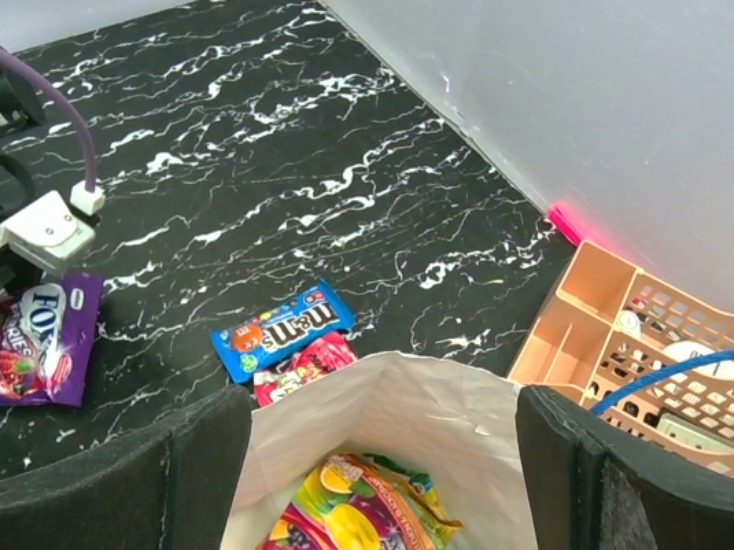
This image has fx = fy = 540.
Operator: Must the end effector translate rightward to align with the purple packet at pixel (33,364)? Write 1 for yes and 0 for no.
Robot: 0
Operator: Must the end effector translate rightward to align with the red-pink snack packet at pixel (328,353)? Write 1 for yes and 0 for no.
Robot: 0
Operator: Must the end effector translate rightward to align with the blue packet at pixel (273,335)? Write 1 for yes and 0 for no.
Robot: 0
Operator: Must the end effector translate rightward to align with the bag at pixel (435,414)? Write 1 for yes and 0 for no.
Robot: 1
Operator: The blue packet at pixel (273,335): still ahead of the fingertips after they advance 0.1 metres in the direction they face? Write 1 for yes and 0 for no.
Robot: 1
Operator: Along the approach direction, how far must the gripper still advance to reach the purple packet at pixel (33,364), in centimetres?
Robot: 19.7
